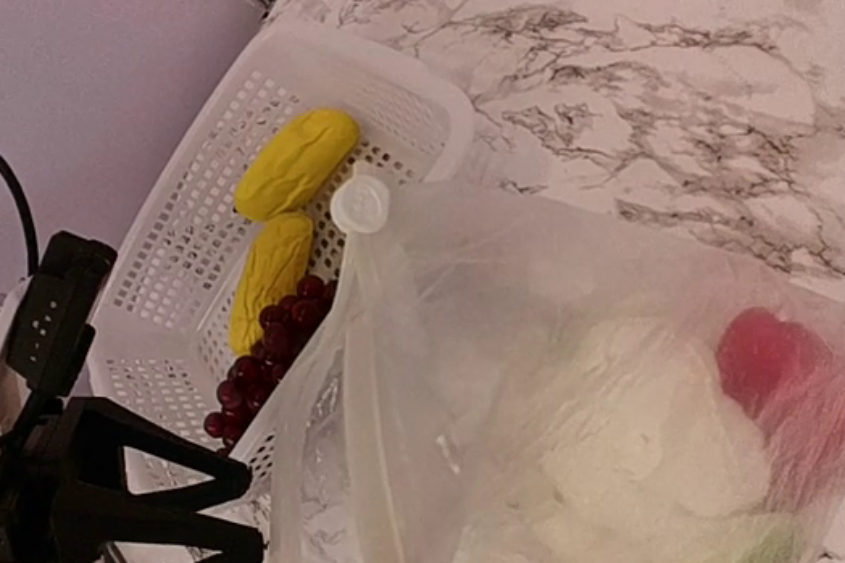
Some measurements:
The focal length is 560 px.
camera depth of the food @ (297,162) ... 42.6 cm
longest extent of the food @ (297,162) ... 11.4 cm
